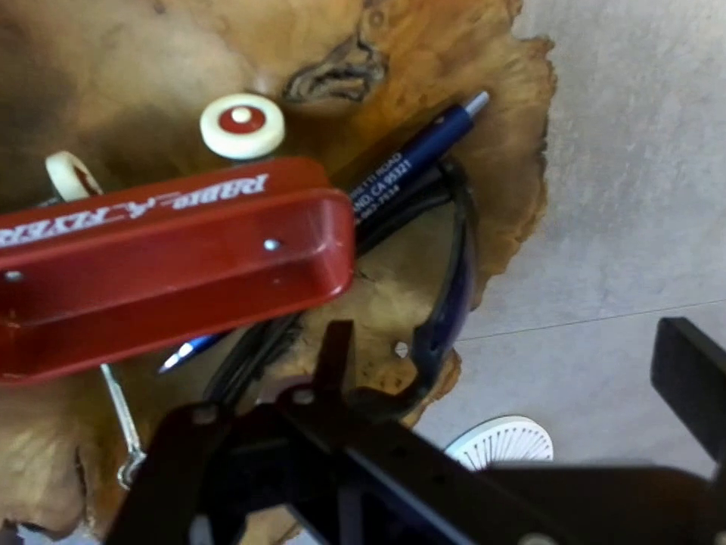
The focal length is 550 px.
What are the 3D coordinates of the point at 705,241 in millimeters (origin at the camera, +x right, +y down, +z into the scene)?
(220, -20, 343)

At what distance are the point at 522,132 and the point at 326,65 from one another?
0.238 ft

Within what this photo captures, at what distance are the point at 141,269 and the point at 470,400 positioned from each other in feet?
0.695

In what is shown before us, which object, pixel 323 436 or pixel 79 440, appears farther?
pixel 79 440

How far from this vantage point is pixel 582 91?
0.828ft

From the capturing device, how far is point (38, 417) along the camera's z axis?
6.18 inches

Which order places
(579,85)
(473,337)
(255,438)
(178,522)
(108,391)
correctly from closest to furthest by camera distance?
(178,522) < (255,438) < (108,391) < (579,85) < (473,337)

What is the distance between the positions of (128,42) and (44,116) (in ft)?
0.105

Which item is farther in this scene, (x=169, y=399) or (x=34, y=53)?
(x=169, y=399)

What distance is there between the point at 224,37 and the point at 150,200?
51 millimetres

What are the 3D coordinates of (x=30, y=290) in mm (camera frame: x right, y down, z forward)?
(-75, 4, 131)

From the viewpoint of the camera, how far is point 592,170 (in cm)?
27.5

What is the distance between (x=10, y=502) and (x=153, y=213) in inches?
3.87

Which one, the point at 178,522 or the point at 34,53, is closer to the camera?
the point at 178,522

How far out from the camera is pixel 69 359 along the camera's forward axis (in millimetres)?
136

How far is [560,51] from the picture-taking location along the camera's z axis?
238mm

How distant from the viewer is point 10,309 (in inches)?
5.24

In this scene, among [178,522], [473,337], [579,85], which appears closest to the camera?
[178,522]

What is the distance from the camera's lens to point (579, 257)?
11.65 inches

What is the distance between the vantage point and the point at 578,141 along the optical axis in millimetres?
263

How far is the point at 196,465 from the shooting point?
0.095m

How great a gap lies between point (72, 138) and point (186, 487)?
111mm

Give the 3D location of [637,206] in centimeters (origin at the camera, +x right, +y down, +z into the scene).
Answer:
(15.3, -3.7, 30.1)
